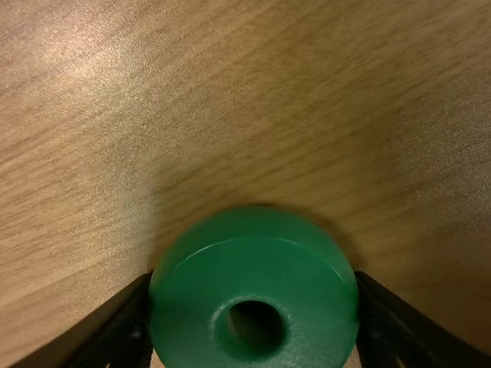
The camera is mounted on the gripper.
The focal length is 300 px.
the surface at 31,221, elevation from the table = 0.0 cm
